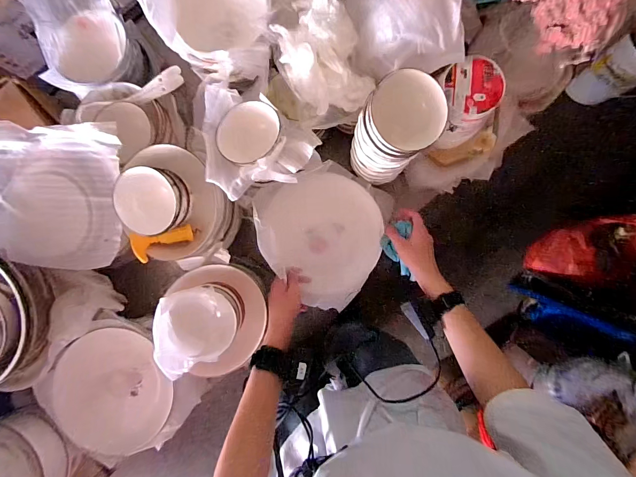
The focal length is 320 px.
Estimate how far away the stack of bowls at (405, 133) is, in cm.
55.2
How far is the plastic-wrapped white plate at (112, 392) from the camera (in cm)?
67.5
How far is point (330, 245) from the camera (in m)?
0.65
